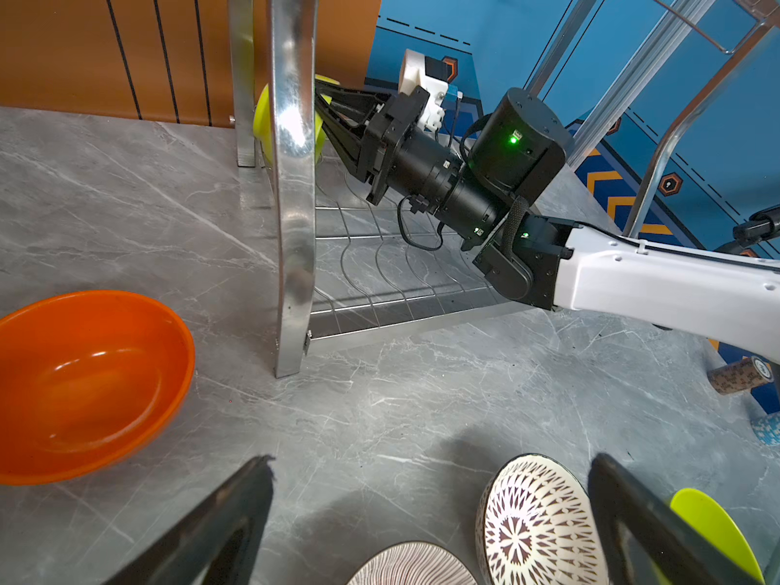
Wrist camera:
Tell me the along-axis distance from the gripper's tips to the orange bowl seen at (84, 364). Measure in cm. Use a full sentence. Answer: Depth-wise, along the approach, the orange bowl seen at (84, 364) lies in front of the fingers by 11.3cm.
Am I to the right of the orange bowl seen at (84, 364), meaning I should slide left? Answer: Yes
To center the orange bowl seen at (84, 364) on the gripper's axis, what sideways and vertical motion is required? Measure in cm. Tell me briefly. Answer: Shift 23.6cm left and 5.6cm down.
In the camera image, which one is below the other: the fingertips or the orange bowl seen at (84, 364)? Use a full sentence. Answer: In the camera image, the fingertips are below the orange bowl seen at (84, 364).
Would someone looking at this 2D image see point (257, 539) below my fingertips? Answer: Yes.
